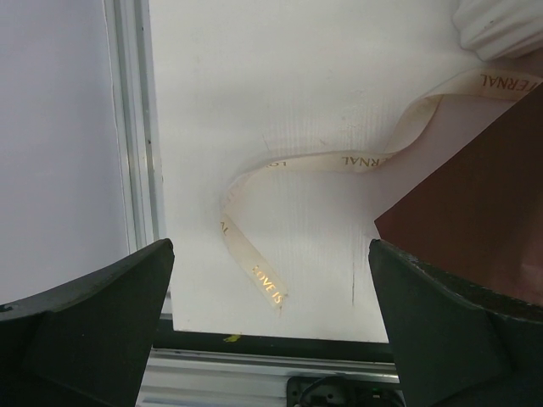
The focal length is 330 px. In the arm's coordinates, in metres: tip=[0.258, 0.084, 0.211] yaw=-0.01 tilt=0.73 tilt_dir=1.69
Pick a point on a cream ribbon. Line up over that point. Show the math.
Cream ribbon: pixel (495, 84)
Going straight down, the gripper lands at: (294, 195)
Gap right in the image ≈ 0.180 m
Gap up in the image ≈ 0.104 m
Image right, in the arm's axes = (cos(yaw), sin(yaw)) = (cos(-0.01), sin(-0.01)) = (1.000, -0.010)
Image up, in the arm's axes = (-sin(yaw), cos(yaw)) = (0.010, 1.000)
Move = gap right × image right + gap up × image up = 0.180 × (1.000, -0.010) + 0.104 × (0.010, 1.000) = (0.181, 0.102) m
New position = tip + move = (0.258, 0.084) + (0.181, 0.102) = (0.439, 0.186) m
Length of the move = √(0.181² + 0.102²) = 0.208 m
Lined up before the move (within 0.02 m)? 0.208 ≥ 0.02, so no
